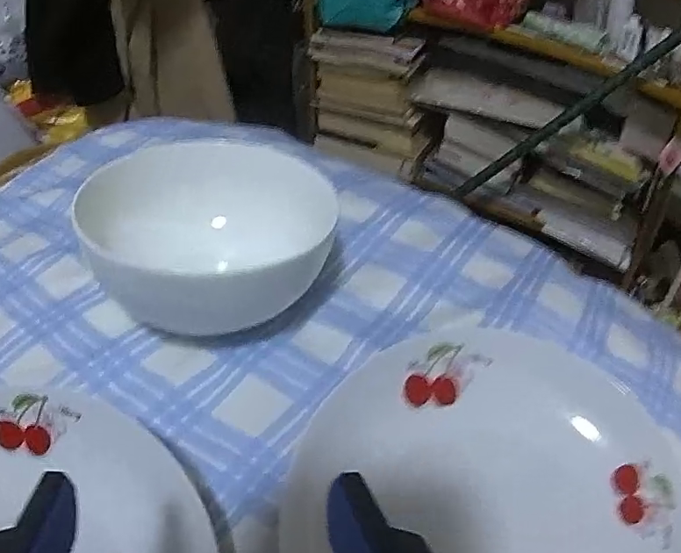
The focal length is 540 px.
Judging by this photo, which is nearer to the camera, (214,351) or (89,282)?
(214,351)

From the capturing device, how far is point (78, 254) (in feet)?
1.027

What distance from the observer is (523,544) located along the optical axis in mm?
201

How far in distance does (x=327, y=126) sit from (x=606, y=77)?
544mm

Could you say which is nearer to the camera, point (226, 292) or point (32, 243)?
point (226, 292)

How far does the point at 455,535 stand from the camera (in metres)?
0.201

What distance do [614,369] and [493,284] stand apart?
0.294 feet

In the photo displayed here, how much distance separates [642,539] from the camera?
0.199 metres

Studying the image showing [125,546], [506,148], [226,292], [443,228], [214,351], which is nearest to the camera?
[125,546]

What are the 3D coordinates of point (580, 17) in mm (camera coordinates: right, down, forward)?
(440, -447, 799)

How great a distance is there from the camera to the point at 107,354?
0.256 metres

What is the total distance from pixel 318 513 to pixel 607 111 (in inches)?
36.24

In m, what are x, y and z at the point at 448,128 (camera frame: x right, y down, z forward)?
(0.204, -0.268, 0.954)

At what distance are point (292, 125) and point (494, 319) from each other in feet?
2.913

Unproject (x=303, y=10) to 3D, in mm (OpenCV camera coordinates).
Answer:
(-44, -510, 952)

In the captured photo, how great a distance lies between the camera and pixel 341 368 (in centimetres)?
26.3

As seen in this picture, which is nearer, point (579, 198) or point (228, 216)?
point (228, 216)

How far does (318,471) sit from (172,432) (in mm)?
76

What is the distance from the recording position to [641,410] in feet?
0.750

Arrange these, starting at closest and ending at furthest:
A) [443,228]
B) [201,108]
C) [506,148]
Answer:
[443,228], [506,148], [201,108]

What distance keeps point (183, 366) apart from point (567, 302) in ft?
0.744

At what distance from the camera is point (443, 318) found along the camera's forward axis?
29.4cm

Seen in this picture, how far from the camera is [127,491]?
194mm
